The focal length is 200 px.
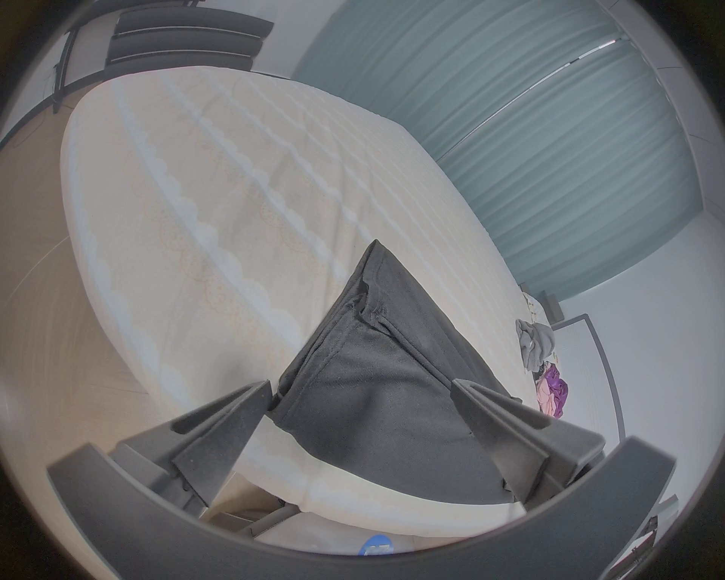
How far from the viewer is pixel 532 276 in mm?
1405

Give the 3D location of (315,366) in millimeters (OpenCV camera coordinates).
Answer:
(-30, 50, 122)

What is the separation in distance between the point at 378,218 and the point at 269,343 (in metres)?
0.216

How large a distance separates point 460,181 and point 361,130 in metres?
1.235

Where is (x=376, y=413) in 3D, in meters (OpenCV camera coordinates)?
(0.011, 0.094, 0.134)

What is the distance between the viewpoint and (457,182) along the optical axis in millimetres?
1312

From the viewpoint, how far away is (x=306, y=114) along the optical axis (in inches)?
11.14

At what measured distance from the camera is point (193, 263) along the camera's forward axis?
0.335 ft

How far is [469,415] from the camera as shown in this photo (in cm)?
7.1

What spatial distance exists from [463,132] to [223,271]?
66.94 inches

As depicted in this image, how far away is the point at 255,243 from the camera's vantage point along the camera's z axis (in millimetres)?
137

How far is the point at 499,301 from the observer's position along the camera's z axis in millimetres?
549

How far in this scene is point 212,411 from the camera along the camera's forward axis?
0.057 metres

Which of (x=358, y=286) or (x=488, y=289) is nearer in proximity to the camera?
(x=358, y=286)

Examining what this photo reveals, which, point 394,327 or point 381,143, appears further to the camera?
point 381,143

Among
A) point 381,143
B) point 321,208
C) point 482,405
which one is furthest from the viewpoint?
point 381,143

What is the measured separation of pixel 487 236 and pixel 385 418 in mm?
1256

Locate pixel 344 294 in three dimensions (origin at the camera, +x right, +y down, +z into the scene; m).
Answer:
(-0.015, 0.004, 0.165)

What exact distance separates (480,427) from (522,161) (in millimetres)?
1749

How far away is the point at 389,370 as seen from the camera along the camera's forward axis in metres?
0.156

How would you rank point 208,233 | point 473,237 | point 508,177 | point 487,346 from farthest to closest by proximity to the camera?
point 508,177 → point 473,237 → point 487,346 → point 208,233

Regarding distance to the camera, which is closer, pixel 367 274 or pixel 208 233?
pixel 208 233

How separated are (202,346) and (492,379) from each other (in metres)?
0.392
